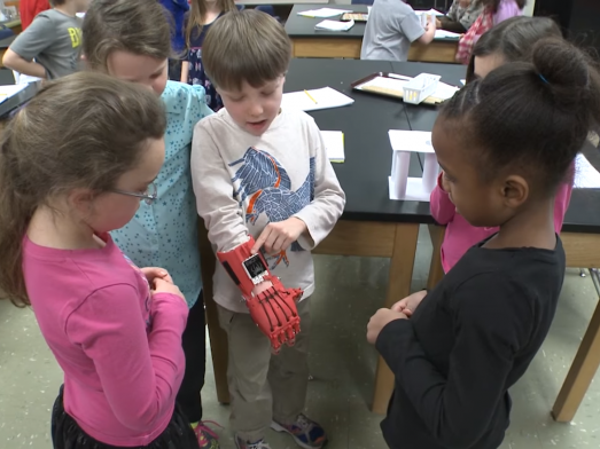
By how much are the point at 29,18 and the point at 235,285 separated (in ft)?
8.47

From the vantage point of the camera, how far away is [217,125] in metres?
1.00

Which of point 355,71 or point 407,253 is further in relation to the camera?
point 355,71

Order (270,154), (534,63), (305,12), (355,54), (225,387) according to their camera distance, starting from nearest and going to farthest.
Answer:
(534,63) < (270,154) < (225,387) < (355,54) < (305,12)

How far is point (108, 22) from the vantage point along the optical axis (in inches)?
36.3

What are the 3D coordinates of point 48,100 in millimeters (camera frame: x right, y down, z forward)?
(-311, -154, 608)

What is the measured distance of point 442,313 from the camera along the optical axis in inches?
28.3

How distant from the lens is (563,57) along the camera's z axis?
1.96 feet

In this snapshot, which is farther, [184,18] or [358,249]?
[184,18]

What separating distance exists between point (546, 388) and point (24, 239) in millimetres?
1590

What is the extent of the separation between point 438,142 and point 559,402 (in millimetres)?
1199

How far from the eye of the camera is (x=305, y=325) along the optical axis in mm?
1244

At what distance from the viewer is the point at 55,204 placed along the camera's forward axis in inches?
24.7

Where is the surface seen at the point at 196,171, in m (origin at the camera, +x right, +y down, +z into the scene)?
(-0.21, -0.11, 1.00)

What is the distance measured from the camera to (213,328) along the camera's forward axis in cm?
141

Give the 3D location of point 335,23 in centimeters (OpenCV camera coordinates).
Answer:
(24, -139, 345)

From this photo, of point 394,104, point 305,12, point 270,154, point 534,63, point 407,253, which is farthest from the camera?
point 305,12

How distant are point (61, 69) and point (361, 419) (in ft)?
6.98

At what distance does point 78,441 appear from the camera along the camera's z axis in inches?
31.9

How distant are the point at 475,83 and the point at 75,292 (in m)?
0.58

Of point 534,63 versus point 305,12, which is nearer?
point 534,63

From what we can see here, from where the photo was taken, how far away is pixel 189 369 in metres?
1.30

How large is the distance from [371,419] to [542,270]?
103 centimetres
